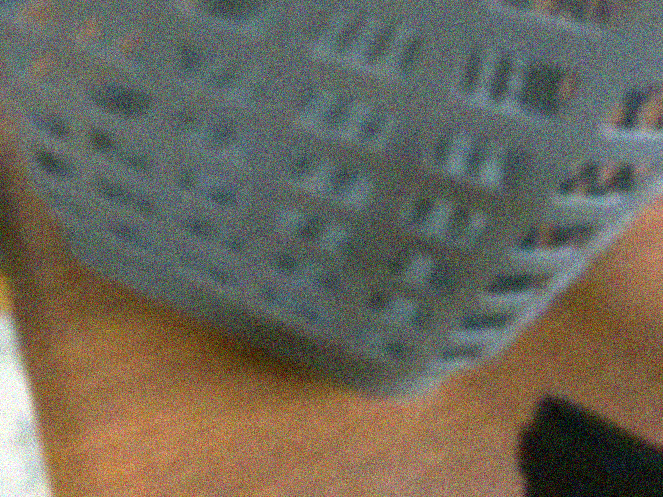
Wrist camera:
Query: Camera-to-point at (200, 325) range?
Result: 28.1 cm
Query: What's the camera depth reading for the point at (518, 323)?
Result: 22.0 cm
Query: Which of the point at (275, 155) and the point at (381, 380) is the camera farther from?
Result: the point at (381, 380)
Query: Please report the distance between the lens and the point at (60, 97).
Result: 19.0 cm
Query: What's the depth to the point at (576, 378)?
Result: 30.9 cm
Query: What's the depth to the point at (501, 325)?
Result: 21.9 cm
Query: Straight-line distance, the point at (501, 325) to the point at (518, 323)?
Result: 0.6 cm
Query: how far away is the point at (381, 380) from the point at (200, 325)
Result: 8.2 cm
